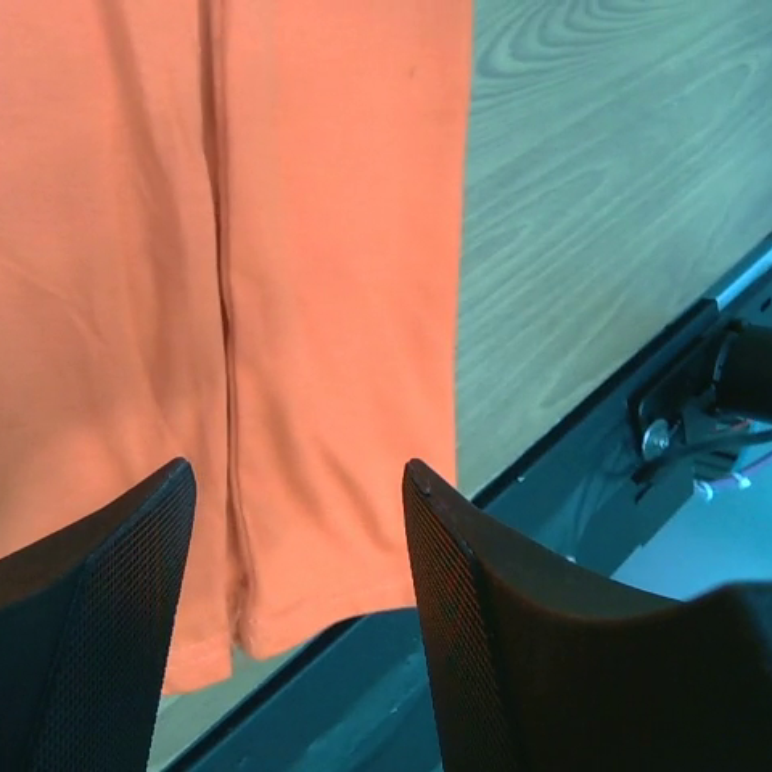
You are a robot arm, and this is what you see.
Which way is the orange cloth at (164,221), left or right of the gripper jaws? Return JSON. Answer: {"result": "left"}
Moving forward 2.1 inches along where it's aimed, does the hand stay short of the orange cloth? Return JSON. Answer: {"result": true}
